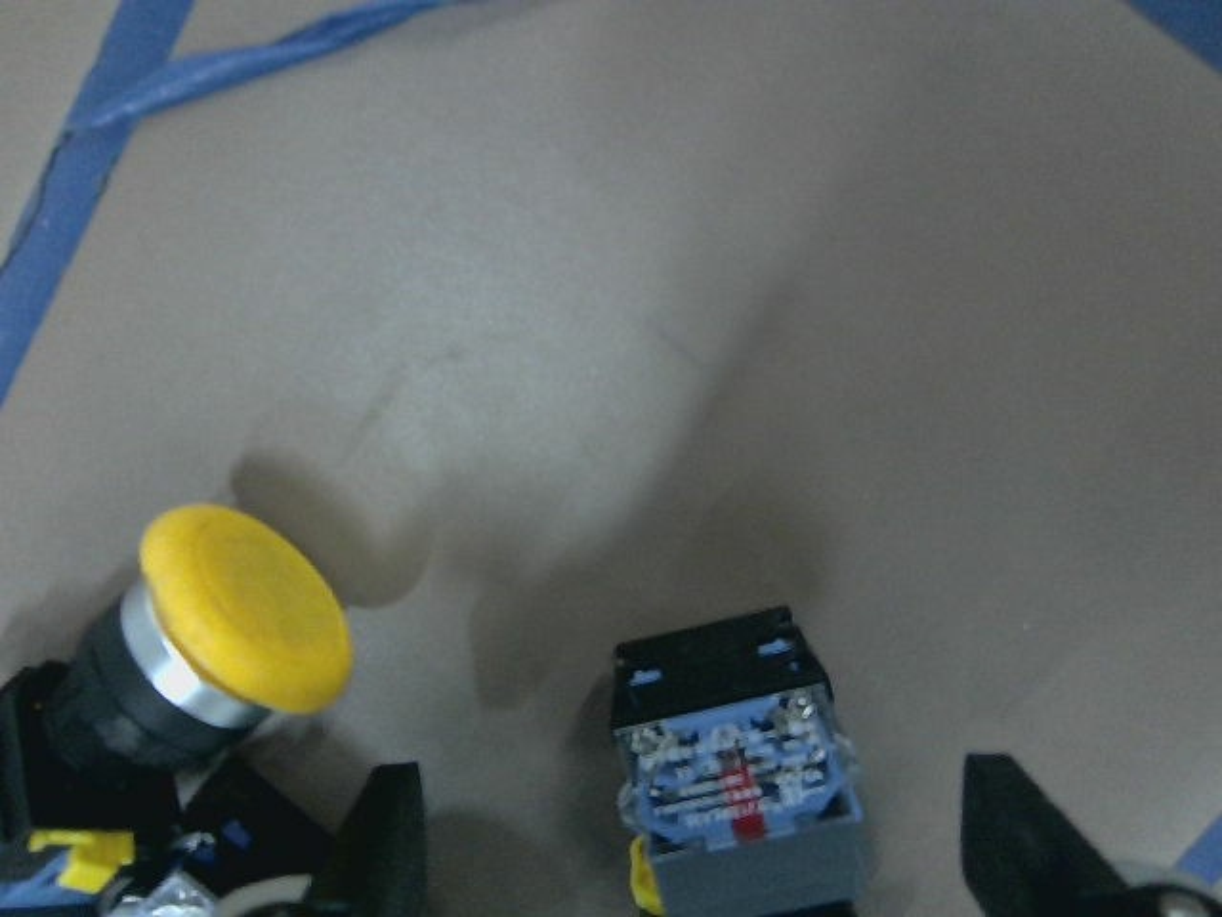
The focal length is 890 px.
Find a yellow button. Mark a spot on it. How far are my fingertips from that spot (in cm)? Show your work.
Where the fingertips would meet: at (684, 779), depth ≈ 16.0 cm
Yellow button: at (249, 610), depth ≈ 13.0 cm
Forward = object depth − fingertip depth = 13.0 − 16.0 = -3.0 cm
Right of the fingertips ≈ -6.6 cm
Down from the fingertips ≈ -3.6 cm
Total distance = √(forward² + right² + down²) = √((-3.0)² + (-6.6)² + (-3.6)²) = 8.1 cm
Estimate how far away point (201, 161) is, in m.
0.142
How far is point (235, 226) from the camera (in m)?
0.145
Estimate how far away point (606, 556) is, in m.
0.159
